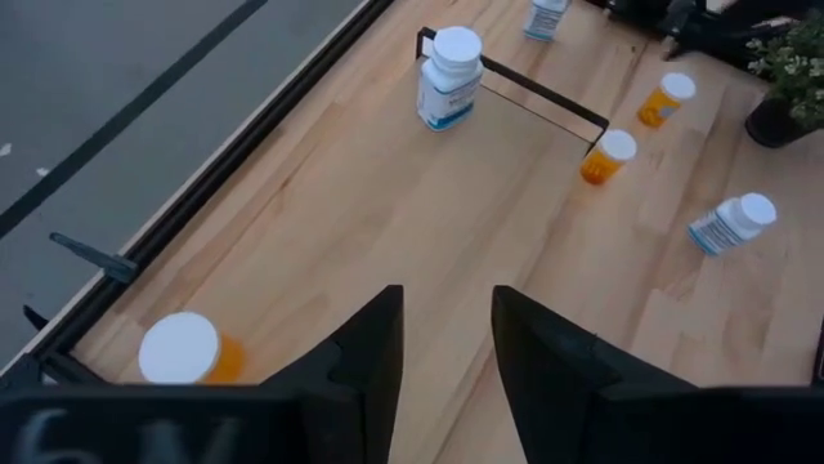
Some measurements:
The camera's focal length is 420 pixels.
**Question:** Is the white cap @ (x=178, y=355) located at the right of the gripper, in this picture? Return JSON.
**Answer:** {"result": false}

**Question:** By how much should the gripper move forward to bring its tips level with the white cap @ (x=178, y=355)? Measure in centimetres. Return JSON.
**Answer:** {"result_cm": 10.9}

